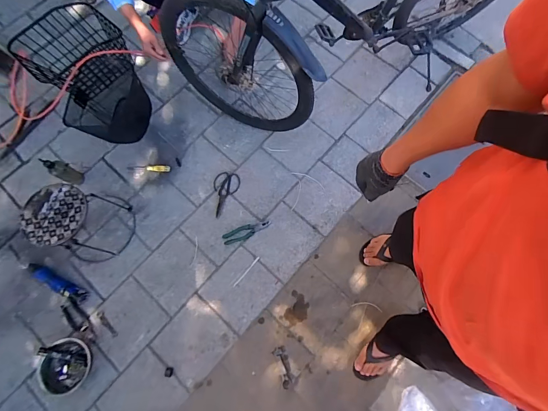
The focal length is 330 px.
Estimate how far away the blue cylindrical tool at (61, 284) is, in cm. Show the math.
Opposite edges: (28, 264), (84, 300)
True size across the line of sight ≈ 25.8 cm
Size in the image = √((84 - 28)² + (300 - 264)²) = 67 px
Distance from the camera = focal length · true size / size in the image = 330 · 25.8 / 67 = 127.1 cm
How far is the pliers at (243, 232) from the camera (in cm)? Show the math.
Opposite edges: (223, 242), (270, 222)
True size across the line of sight ≈ 21.3 cm
Size in the image = √((270 - 223)² + (242 - 222)²) = 51 px
Distance from the camera = focal length · true size / size in the image = 330 · 21.3 / 51 = 137.8 cm
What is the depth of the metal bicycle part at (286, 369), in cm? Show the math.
Opposite edges: (277, 346), (290, 387)
True size across the line of sight ≈ 15.8 cm
Size in the image = √((290 - 277)² + (387 - 346)²) = 43 px
Distance from the camera = focal length · true size / size in the image = 330 · 15.8 / 43 = 121.3 cm
